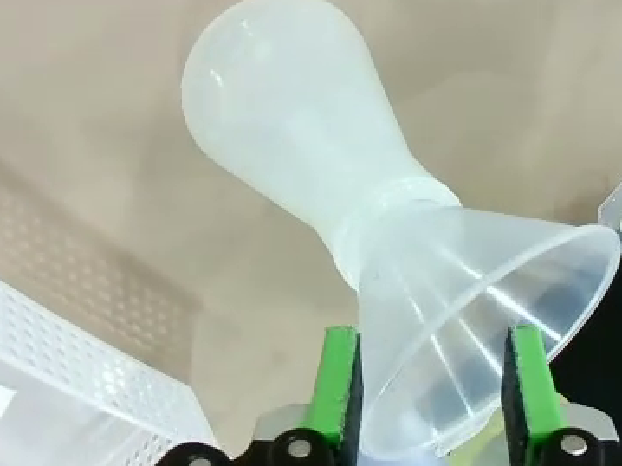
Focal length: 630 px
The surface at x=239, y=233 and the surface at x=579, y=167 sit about two hundred seventy-three millimetres from each other.
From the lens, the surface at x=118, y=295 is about three hundred eighty-four millimetres away.
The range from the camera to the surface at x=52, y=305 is three hundred seventy millimetres.
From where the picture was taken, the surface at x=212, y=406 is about four hundred sixty-seven millimetres away.
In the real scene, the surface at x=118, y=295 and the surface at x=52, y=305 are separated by forty-three millimetres, point to point.
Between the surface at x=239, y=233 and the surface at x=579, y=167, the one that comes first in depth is the surface at x=239, y=233.
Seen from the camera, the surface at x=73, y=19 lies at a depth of two hundred eighty-seven millimetres.
